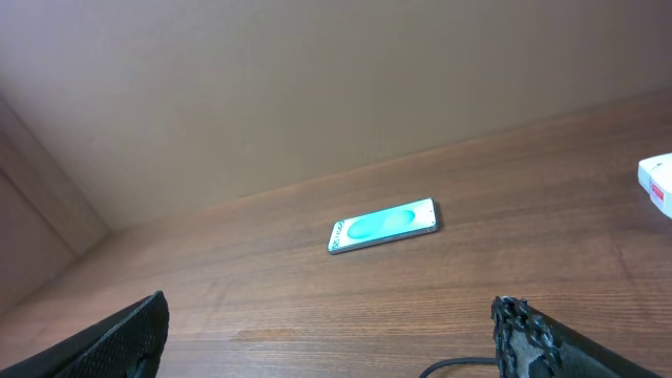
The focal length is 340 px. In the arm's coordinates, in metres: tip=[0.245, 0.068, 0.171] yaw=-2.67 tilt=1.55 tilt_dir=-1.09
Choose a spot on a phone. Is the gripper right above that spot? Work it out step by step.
Phone: at (404, 221)
Going straight down, the gripper lands: below the image
Error right in the image ≈ 0.023 m
Error up in the image ≈ 0.303 m
Image right, in the arm's axes = (cos(yaw), sin(yaw)) = (cos(-2.67), sin(-2.67)) = (-0.891, -0.454)
Image up, in the arm's axes = (-sin(yaw), cos(yaw)) = (0.454, -0.891)
Move = error right × image right + error up × image up = 0.023 × (-0.891, -0.454) + 0.303 × (0.454, -0.891) = (0.117, -0.280) m
Goal = tip + move = (0.245, 0.068) + (0.117, -0.280) = (0.362, -0.212) m
Length of the move = √(0.117² + (-0.280)²) = 0.303 m
Lined up (within 0.02 m)? 0.303 ≥ 0.02, so no
